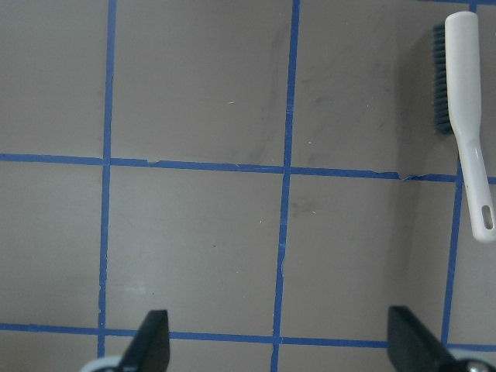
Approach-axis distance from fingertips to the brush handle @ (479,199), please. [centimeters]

26.0

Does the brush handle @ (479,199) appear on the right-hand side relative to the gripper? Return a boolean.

true

